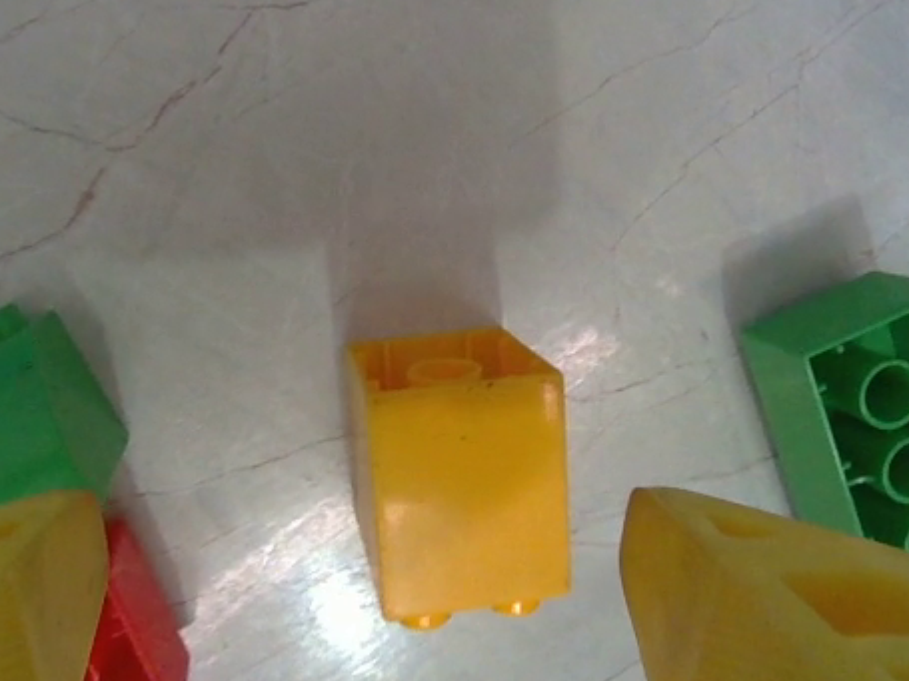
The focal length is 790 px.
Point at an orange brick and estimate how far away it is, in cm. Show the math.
Pixel: (460, 476)
Endpoints: (452, 331), (470, 610)
Size in the image = sqrt((470 - 452)**2 + (610 - 331)**2) = 280 px
True size ~ 4.7 cm
Depth = focal length * true size / size in the image = 790 * 4.7 / 280 = 13.3 cm
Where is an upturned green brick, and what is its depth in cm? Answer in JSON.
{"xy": [876, 414], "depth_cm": 14.6}
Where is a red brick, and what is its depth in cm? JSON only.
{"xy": [136, 660], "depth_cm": 13.0}
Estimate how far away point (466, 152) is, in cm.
14.9
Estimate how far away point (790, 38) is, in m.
0.154
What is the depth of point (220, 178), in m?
0.144
